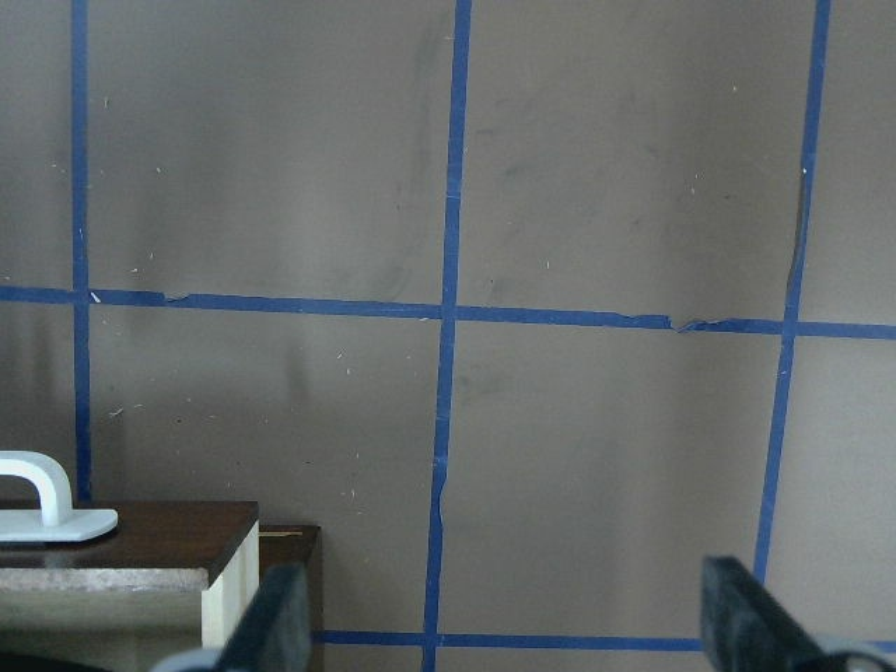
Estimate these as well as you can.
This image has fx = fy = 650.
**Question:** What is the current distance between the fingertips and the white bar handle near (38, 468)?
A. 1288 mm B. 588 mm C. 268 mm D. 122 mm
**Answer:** C. 268 mm

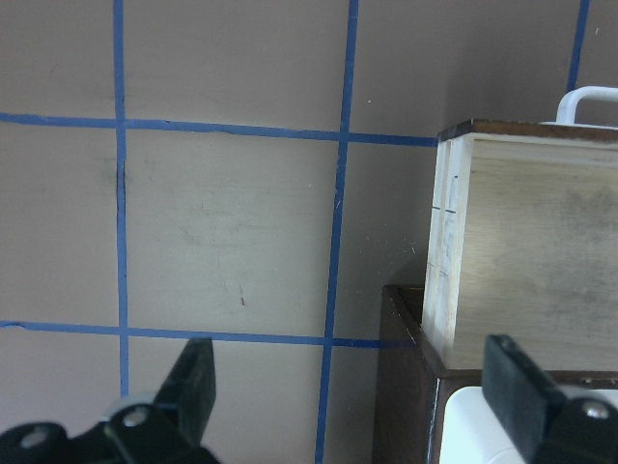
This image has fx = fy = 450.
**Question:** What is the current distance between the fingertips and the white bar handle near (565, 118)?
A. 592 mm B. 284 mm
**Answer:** B. 284 mm

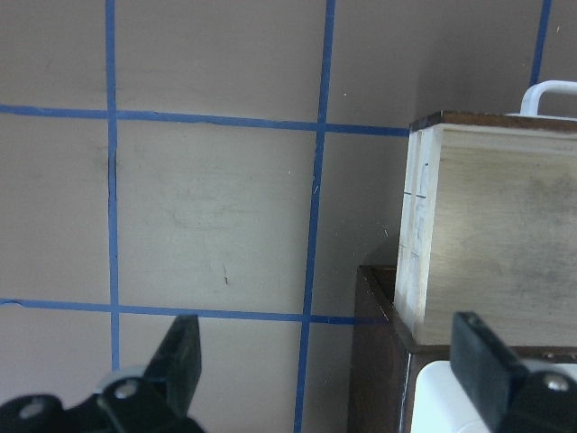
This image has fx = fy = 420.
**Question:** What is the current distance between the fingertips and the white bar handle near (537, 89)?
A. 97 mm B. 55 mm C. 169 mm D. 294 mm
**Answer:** D. 294 mm

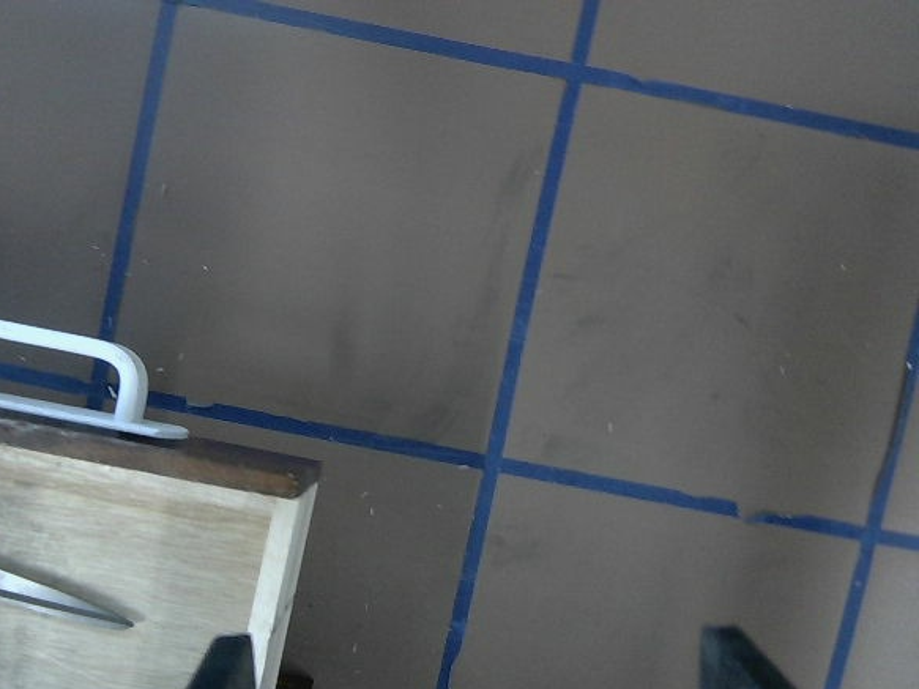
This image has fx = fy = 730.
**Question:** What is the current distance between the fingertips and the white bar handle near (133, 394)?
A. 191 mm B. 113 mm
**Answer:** A. 191 mm

